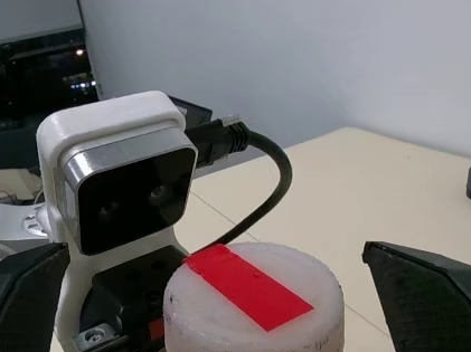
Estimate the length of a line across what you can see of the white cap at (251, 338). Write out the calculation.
Real size ≈ 3.5 cm
Opposite edges: (166, 337), (343, 340)
Apparent size = sqrt((343 - 166)^2 + (340 - 337)^2) = 177 px
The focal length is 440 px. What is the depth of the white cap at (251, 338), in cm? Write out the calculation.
Distance from the camera = focal length * real size / apparent size = 440 * 3.5 / 177 = 8.7 cm
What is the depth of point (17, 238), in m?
0.207
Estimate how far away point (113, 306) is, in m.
0.140
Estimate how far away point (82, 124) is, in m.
0.126
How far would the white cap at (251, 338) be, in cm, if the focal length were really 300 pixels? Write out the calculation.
Distance from the camera = focal length * real size / apparent size = 300 * 3.5 / 177 = 5.9 cm
